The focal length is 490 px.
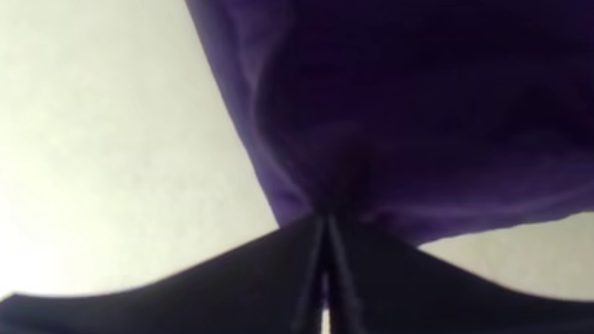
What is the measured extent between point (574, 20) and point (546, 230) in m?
0.130

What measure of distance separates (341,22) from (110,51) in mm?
116

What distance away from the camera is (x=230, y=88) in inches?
9.02

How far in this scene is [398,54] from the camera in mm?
233

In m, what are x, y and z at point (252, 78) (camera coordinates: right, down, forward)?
(-0.021, -0.040, 0.223)

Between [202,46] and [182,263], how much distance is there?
0.105m

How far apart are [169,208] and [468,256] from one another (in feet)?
0.505

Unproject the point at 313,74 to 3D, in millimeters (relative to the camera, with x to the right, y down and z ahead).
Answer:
(7, -42, 223)

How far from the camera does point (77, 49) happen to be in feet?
0.735

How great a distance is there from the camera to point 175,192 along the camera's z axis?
226 millimetres

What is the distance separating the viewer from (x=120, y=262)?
0.218 m

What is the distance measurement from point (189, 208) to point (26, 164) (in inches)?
3.34

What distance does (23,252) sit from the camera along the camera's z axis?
21.0 cm

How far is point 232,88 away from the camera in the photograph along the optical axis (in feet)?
0.752

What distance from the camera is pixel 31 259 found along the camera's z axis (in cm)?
21.0

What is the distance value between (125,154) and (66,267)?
0.207ft

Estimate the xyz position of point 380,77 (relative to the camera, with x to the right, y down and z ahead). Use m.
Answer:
(0.040, -0.042, 0.228)

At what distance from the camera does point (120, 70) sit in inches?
8.93
